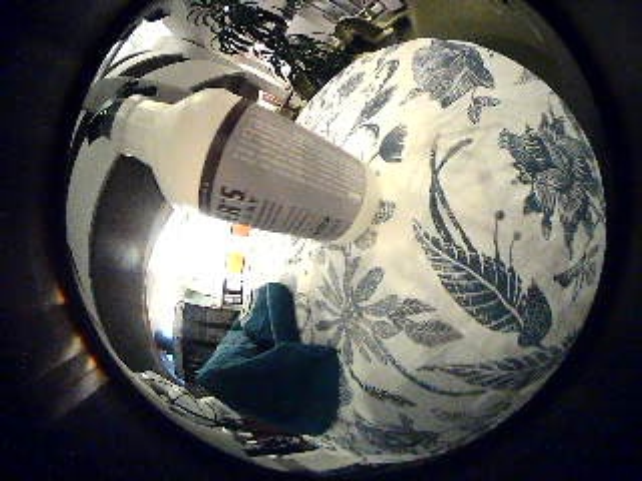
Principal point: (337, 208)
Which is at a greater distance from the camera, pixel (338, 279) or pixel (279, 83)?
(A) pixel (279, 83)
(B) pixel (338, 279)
(A) pixel (279, 83)
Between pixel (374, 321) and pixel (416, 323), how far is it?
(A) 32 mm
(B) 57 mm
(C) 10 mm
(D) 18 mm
(A) 32 mm
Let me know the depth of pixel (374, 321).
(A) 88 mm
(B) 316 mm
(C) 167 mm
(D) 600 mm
(A) 88 mm
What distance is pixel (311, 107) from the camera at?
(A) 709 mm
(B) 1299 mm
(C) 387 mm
(C) 387 mm
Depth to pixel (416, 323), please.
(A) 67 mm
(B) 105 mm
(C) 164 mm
(A) 67 mm
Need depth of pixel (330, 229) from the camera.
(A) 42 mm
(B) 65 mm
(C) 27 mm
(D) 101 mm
(D) 101 mm
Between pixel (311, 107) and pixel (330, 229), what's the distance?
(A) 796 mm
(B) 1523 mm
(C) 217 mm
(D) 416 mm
(D) 416 mm
